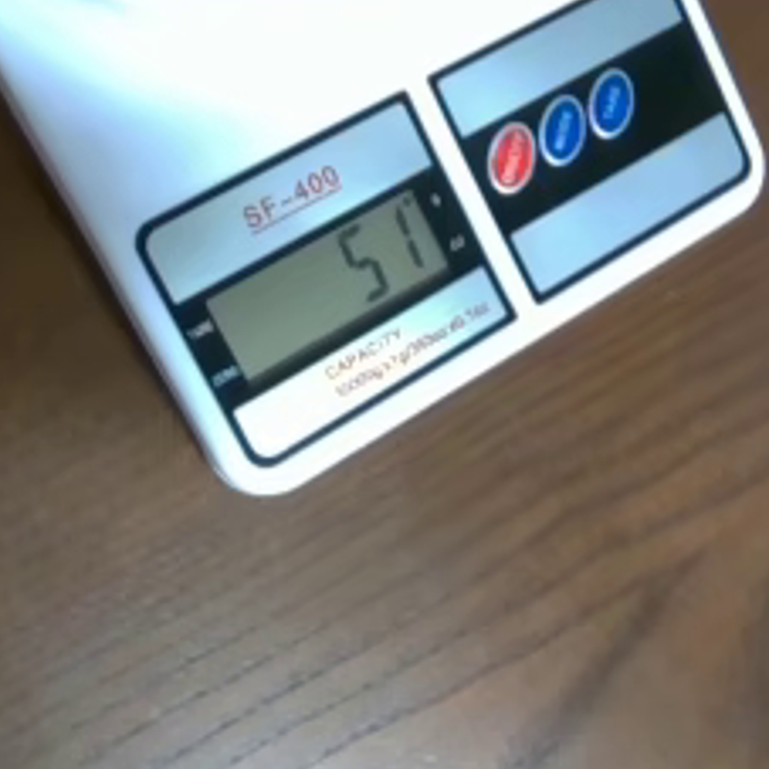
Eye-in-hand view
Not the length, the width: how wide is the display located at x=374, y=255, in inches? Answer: 0.7 in.
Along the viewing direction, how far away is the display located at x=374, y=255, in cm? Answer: 23.1 cm.
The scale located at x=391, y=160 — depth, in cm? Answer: 23.2 cm.
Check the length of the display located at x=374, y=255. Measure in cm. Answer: 5.0 cm.
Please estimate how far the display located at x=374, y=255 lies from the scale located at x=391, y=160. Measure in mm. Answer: 21 mm.
